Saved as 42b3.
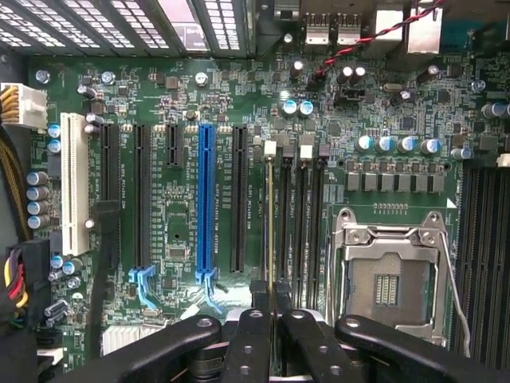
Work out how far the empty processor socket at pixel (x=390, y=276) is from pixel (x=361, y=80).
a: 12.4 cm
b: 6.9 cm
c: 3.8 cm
a: 12.4 cm
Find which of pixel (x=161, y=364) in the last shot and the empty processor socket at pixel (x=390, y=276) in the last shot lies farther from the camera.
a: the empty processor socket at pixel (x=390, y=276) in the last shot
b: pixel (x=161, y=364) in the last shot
a: the empty processor socket at pixel (x=390, y=276) in the last shot
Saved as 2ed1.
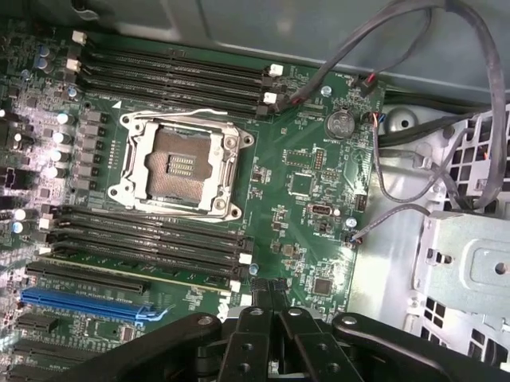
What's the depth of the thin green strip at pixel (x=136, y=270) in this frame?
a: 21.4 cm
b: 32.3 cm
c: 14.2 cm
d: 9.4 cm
a: 21.4 cm
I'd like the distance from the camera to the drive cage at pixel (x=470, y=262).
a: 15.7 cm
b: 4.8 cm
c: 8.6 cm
a: 15.7 cm
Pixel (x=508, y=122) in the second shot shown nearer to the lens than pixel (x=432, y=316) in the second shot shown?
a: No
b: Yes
b: Yes
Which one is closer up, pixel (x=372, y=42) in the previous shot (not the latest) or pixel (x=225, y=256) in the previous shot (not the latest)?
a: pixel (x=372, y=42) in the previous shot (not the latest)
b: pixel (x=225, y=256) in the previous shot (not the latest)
a: pixel (x=372, y=42) in the previous shot (not the latest)
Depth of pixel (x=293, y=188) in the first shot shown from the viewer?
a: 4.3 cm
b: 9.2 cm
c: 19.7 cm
c: 19.7 cm
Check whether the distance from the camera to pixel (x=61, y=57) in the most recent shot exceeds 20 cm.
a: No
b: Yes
b: Yes
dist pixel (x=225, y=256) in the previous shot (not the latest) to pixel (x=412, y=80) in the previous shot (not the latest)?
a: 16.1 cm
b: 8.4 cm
a: 16.1 cm
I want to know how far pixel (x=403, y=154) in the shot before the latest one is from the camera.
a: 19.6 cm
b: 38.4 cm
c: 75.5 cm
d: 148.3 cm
a: 19.6 cm
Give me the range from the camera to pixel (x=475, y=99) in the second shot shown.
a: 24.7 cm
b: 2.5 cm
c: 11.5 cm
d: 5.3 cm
a: 24.7 cm
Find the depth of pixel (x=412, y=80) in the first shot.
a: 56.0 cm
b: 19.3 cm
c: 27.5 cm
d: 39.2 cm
b: 19.3 cm
